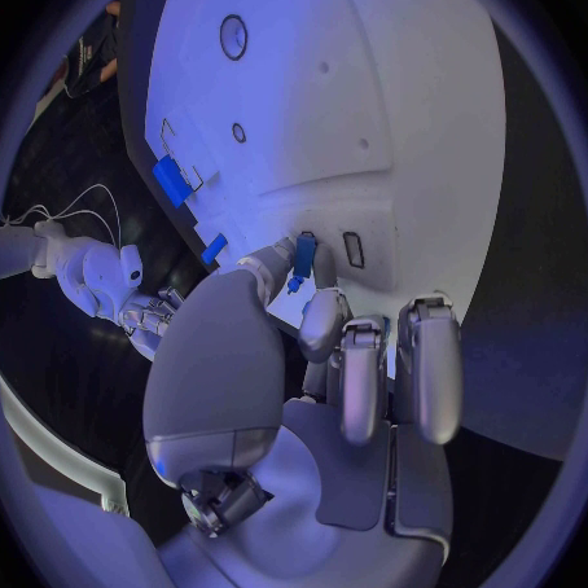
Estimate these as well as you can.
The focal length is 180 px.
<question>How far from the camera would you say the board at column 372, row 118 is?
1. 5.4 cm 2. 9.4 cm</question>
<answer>1.</answer>
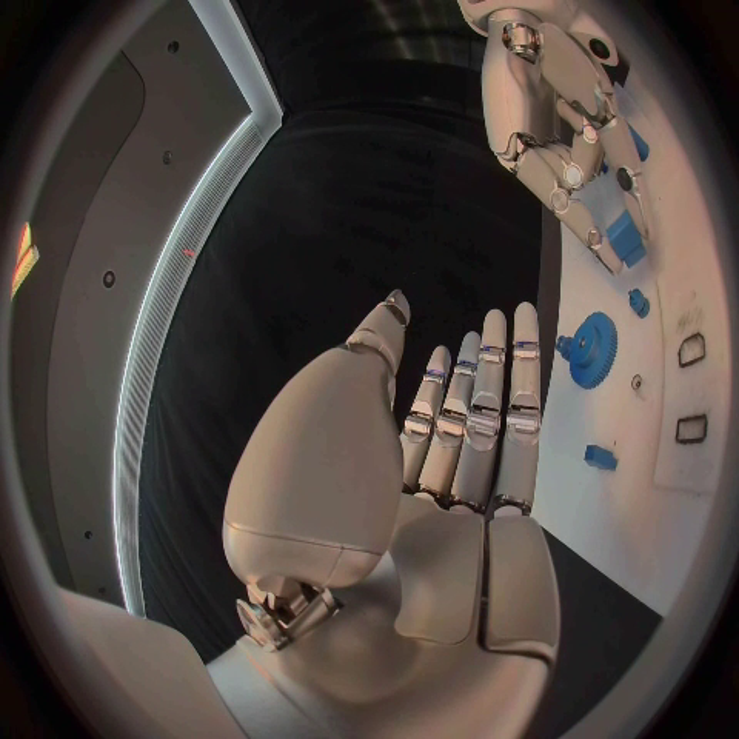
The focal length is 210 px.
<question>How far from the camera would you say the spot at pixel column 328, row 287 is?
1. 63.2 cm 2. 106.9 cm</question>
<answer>1.</answer>
